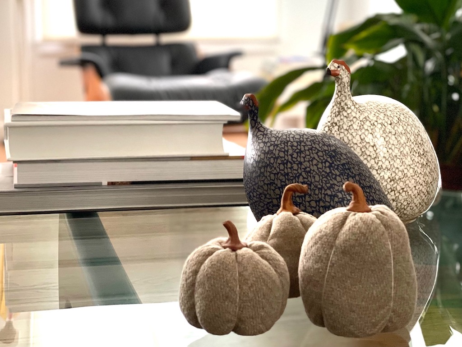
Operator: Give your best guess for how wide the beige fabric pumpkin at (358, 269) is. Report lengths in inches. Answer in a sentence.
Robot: The beige fabric pumpkin at (358, 269) is approximately 4.1 inches in width.
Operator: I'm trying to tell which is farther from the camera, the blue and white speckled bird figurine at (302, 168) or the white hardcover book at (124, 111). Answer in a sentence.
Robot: Given the blue and white speckled bird figurine at (302, 168) and the white hardcover book at (124, 111), the farther one from the lens is the white hardcover book.
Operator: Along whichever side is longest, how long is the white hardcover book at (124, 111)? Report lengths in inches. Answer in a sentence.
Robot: A ruler laid along the white hardcover book at (124, 111) would read about 12.3 inches.
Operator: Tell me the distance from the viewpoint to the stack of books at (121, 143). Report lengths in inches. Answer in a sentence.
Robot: Seen from the camera, the stack of books at (121, 143) lies at a depth of 49.2 inches.
